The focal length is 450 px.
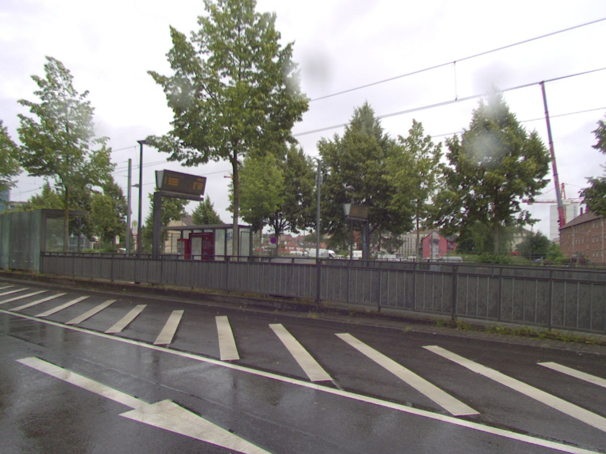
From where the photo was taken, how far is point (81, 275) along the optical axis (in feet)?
52.2

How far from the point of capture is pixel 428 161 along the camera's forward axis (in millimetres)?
19519

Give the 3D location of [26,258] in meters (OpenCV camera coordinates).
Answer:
(-12.20, 1.34, 19.46)

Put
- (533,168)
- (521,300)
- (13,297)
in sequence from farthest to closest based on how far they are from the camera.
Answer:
(533,168)
(13,297)
(521,300)

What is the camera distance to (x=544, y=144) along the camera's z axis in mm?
28670

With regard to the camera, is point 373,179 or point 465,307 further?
point 373,179

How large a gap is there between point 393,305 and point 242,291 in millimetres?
3967

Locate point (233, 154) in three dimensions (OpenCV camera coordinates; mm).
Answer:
(-1792, -1808, 11544)

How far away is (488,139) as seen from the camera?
2849cm

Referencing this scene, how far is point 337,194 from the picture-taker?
114 feet

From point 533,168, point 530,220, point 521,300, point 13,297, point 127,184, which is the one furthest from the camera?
point 127,184

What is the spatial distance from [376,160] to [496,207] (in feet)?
28.4

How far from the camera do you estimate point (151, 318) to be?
43.1ft

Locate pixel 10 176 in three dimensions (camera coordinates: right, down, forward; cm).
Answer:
(-1631, -277, 2468)

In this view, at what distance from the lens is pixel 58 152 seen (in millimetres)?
17138

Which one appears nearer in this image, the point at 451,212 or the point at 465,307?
the point at 465,307

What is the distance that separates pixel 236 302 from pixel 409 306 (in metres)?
4.35

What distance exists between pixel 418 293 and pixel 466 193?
23.9 metres

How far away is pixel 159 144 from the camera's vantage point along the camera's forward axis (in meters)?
12.4

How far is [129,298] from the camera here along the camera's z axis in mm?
12611

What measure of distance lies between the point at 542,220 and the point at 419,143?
13648 mm

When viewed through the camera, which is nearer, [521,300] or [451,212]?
[521,300]

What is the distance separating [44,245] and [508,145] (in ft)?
84.7
